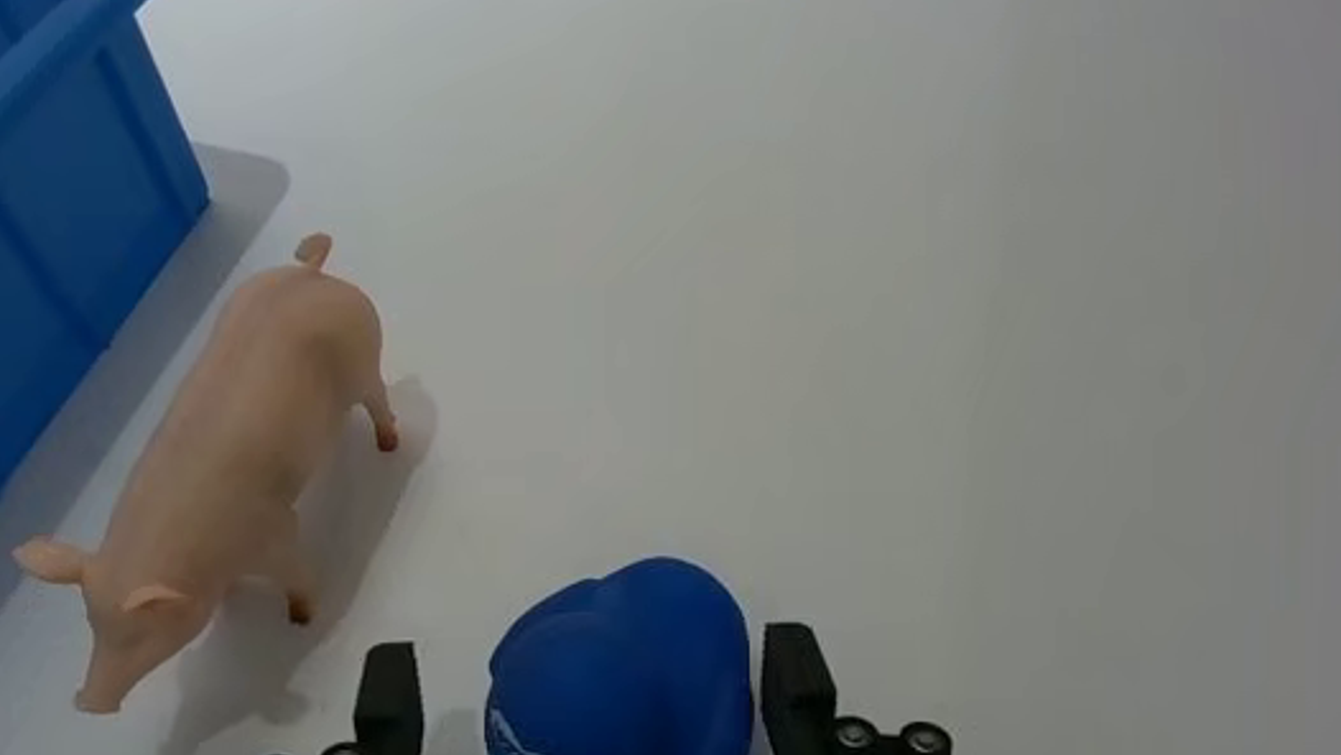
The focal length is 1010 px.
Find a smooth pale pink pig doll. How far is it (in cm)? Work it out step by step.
Pixel: (200, 519)
Opposite edges: (87, 671), (378, 329)
Size in pixels = sqrt((378 - 87)^2 + (671 - 329)^2) = 449 px
Actual size: about 8.2 cm
Distance from the camera = focal length * actual size / size in pixels = 1010 * 8.2 / 449 = 18.4 cm
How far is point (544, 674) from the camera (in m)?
0.155
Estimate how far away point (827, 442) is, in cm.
21.9
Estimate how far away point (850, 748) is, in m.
0.146
